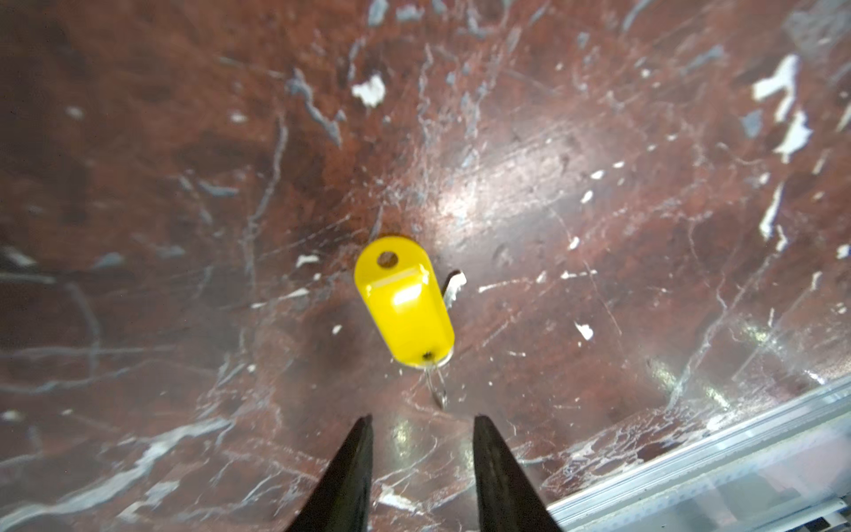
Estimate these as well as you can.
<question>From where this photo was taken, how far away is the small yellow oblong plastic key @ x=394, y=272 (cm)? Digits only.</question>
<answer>8.4</answer>
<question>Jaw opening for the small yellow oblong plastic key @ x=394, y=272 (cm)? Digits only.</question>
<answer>2.2</answer>
